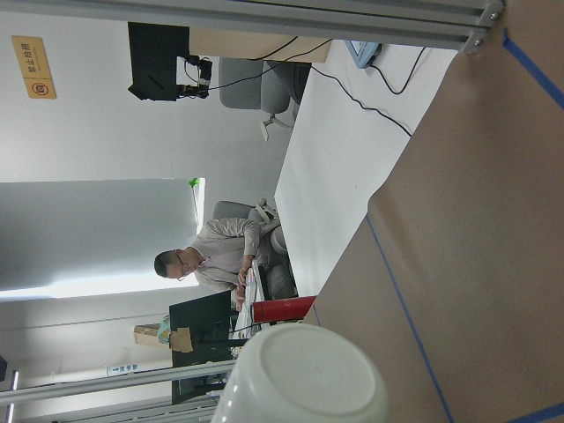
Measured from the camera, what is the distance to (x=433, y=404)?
0.619 m

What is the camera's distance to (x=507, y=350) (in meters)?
0.479

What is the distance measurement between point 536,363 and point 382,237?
0.332 m

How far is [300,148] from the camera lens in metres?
1.447

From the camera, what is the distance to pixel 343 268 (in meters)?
0.907

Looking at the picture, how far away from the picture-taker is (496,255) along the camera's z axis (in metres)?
0.488

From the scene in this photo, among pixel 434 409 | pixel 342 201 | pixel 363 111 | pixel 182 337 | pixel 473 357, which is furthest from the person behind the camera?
pixel 182 337

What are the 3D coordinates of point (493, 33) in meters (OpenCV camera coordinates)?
(0.243, -0.204, 0.470)

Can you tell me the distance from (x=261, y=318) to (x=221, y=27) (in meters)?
1.012

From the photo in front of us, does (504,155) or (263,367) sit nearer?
(263,367)

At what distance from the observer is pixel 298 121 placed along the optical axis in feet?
4.774

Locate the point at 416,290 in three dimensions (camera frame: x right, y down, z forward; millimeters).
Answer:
(211, 127, 647)

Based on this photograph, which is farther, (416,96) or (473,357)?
(416,96)

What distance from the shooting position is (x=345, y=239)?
3.677ft

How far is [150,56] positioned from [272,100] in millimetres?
1320

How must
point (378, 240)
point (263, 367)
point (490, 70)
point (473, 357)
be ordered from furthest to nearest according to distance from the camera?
point (378, 240) → point (473, 357) → point (490, 70) → point (263, 367)

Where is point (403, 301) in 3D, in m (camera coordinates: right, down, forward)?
(0.202, 0.154, 0.684)

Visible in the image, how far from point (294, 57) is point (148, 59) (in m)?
0.404

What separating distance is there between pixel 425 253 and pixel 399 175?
0.136 meters

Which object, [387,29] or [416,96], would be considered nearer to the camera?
[387,29]

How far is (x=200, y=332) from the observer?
7.067 ft

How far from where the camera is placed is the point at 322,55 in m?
1.185

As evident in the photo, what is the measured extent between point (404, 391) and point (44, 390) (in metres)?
1.052
